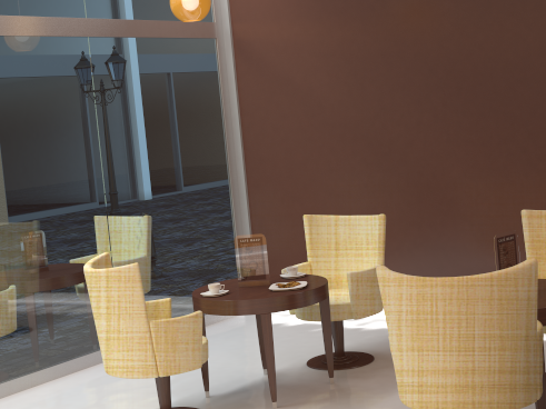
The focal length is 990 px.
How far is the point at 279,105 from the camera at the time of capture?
8644 mm

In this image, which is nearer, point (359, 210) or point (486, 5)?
point (486, 5)

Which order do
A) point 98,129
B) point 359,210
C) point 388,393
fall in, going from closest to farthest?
point 388,393
point 98,129
point 359,210

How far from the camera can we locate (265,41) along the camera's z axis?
865 centimetres

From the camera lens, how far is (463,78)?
7.51m

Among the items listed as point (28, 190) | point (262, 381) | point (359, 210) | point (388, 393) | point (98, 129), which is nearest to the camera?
point (388, 393)

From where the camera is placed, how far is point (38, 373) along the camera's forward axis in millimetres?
7115

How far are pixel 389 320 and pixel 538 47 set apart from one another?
329 cm

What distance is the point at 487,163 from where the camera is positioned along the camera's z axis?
747cm

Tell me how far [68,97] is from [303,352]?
2591 millimetres

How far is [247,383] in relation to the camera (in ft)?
21.7

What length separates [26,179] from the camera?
23.2 feet

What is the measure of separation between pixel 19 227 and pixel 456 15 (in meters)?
3.61

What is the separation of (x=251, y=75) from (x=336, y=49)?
92 cm

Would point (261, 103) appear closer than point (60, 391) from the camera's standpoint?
No

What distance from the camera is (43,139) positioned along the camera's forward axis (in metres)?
7.21

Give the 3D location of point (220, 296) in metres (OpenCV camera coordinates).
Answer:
(-0.32, 0.57, 6.13)

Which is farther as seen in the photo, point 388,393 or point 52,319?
point 52,319

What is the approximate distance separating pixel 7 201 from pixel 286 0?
304 centimetres

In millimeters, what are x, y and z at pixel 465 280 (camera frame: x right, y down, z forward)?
(832, 329, 4270)

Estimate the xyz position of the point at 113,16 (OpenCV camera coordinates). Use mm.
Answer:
(-1262, -1497, 7797)

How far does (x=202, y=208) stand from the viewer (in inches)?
339

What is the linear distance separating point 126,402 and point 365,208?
9.16 ft
